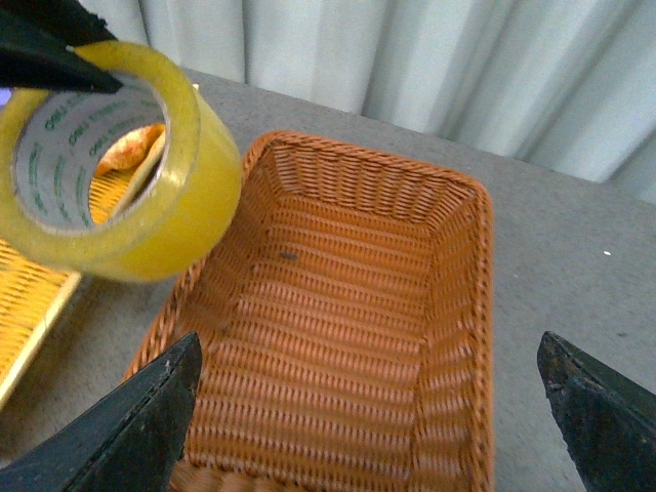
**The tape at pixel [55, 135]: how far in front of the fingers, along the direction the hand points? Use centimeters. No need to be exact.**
13 cm

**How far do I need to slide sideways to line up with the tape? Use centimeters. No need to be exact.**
left 15 cm

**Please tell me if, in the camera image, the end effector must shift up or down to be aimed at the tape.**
up

